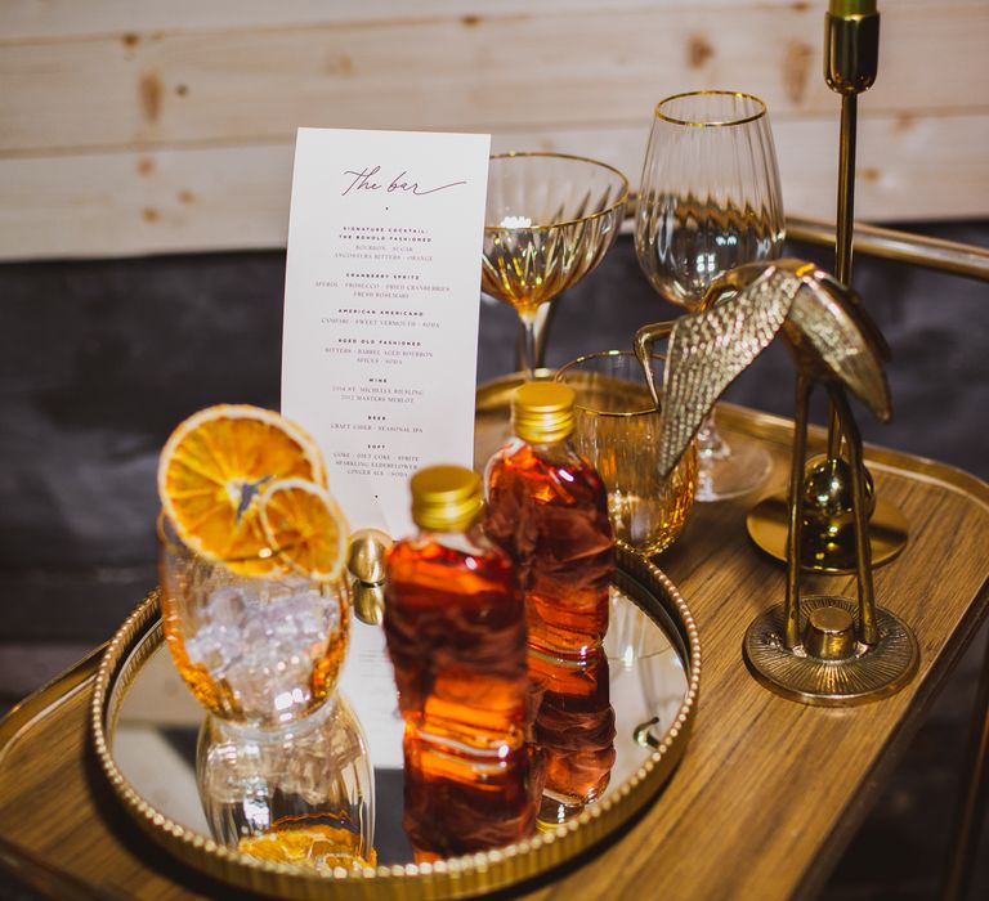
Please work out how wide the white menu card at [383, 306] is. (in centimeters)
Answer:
I'd put it at 9.2 centimeters.
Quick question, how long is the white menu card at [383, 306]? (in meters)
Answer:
My estimate is 0.192 meters.
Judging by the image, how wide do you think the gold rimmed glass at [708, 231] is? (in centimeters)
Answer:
About 8.1 centimeters across.
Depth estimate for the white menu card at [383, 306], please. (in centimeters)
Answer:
Around 89.8 centimeters.
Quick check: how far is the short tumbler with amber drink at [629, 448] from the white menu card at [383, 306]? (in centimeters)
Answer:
Looks like 14.6 centimeters.
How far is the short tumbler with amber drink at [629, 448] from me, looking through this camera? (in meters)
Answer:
That's 0.940 meters.
